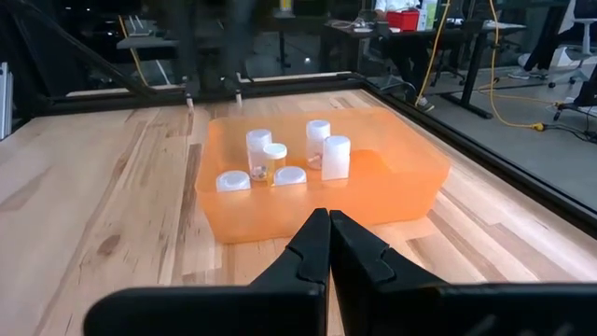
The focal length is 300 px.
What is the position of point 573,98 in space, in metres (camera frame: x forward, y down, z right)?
(3.085, -0.730, 2.800)

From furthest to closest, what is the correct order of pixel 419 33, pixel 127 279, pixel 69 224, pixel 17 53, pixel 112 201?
pixel 419 33 → pixel 17 53 → pixel 112 201 → pixel 69 224 → pixel 127 279

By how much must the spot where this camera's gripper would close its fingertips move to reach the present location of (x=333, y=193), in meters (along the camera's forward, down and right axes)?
(0.179, 0.005, 0.019)

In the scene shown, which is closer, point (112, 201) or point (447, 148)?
point (112, 201)

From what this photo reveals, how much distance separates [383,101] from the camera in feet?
2.27

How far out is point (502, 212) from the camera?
0.34 meters

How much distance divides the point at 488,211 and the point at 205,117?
513mm

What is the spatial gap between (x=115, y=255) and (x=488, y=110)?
11.558 feet

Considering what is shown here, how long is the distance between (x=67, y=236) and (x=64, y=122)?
1.331 feet

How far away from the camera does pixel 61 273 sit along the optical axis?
273 millimetres

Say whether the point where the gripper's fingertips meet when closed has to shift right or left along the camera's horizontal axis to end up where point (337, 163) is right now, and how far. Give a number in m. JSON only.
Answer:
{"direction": "right", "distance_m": 0.031}

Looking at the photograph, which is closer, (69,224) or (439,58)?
(69,224)

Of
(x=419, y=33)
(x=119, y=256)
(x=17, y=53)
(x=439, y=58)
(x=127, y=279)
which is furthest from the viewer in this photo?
(x=439, y=58)

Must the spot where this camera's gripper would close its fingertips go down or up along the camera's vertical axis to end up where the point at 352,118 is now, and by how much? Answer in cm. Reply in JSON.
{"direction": "up", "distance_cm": 9.3}

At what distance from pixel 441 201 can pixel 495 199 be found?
6.7 cm

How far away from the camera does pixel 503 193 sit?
371 millimetres

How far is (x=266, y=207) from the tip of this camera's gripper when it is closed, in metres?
0.18

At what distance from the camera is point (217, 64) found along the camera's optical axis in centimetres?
67.0

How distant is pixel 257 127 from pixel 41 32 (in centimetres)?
53.5

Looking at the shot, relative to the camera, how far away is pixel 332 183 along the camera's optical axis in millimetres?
286

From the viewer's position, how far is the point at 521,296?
0.114ft

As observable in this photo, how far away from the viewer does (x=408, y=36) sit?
2536 mm

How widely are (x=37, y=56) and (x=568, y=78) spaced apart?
195.70 inches

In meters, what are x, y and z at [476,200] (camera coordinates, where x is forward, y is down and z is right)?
(0.359, 0.038, 0.208)

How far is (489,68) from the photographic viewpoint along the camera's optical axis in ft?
12.01

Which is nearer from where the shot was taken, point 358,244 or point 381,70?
point 358,244

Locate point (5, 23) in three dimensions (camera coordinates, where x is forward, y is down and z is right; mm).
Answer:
(559, -272, -554)
